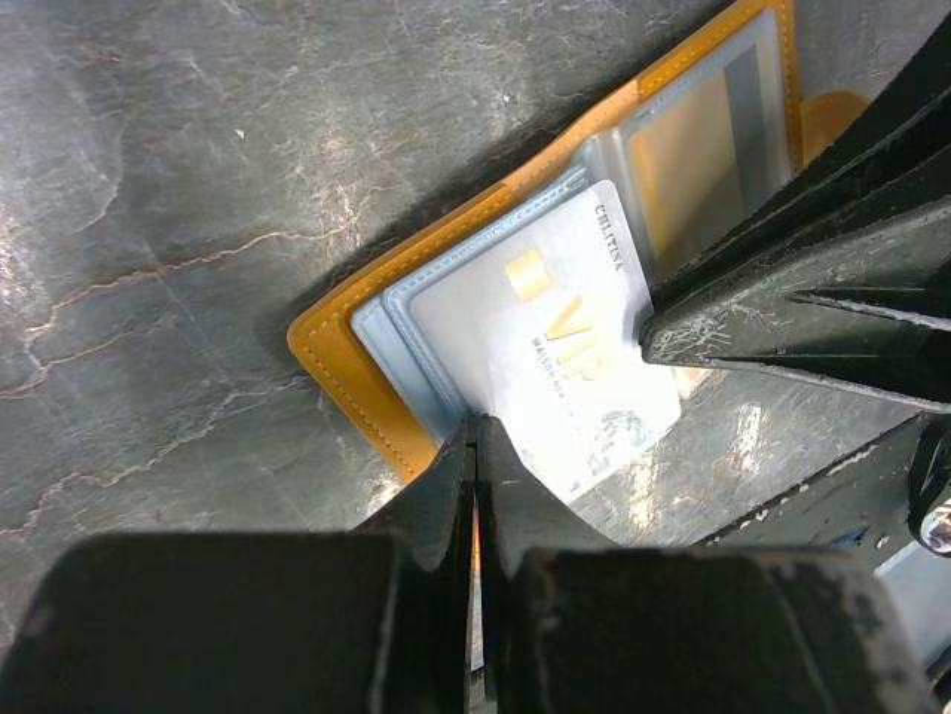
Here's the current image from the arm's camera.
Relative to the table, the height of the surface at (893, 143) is 5.0 cm.
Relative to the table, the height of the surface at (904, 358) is 6.0 cm.
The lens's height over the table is 12.2 cm.
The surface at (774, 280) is 4.5 cm above the table.
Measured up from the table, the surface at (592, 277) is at 1.6 cm.
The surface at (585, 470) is 1.5 cm above the table.
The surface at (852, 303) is 5.6 cm above the table.
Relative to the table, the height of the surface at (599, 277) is 1.6 cm.
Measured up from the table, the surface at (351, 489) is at 0.0 cm.
